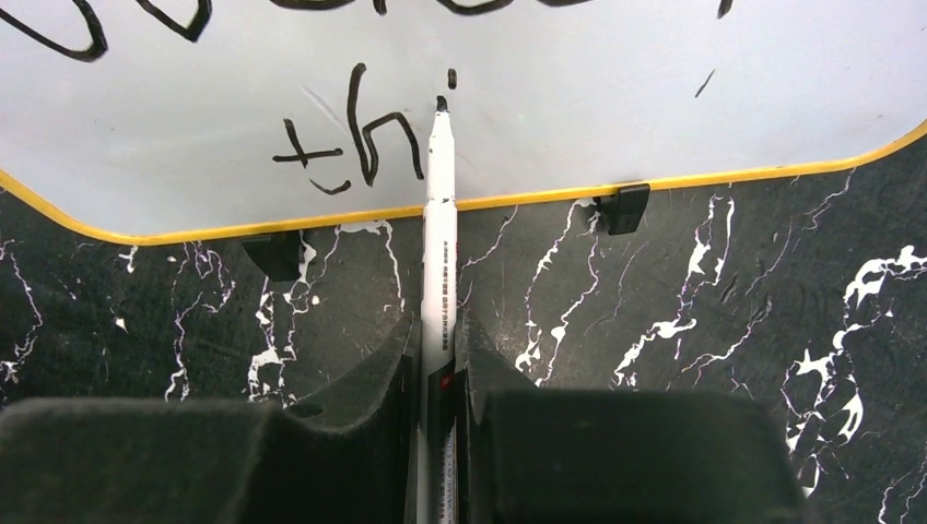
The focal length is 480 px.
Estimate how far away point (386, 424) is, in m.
0.074
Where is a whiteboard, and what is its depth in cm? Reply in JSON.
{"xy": [162, 92], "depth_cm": 13.9}
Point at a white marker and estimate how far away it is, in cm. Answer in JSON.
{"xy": [438, 272], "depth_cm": 13.7}
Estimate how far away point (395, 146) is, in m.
0.168
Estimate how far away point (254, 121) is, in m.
0.152
